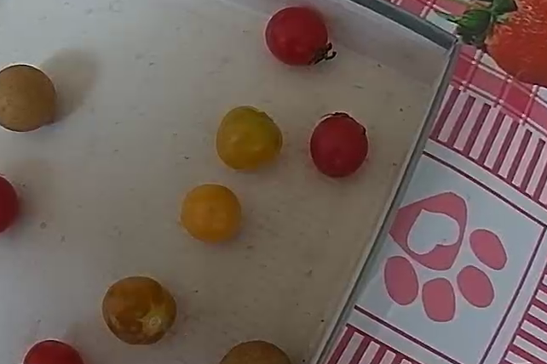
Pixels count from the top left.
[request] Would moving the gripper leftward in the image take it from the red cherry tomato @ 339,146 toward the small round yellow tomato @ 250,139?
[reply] Yes
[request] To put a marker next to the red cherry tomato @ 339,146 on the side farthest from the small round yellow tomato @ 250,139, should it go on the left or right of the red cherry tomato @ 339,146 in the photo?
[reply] Right
